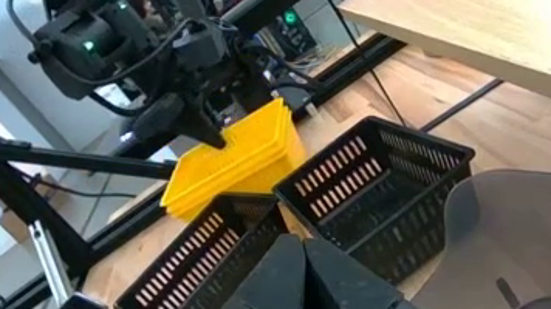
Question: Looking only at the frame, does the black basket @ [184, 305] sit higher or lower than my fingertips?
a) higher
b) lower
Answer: b)

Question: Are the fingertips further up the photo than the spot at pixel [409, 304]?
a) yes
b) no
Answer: a)

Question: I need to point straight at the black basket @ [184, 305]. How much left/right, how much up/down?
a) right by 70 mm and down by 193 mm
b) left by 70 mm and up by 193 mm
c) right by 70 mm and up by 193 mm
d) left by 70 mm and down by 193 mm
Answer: d)

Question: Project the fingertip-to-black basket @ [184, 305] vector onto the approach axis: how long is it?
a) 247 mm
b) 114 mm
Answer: a)

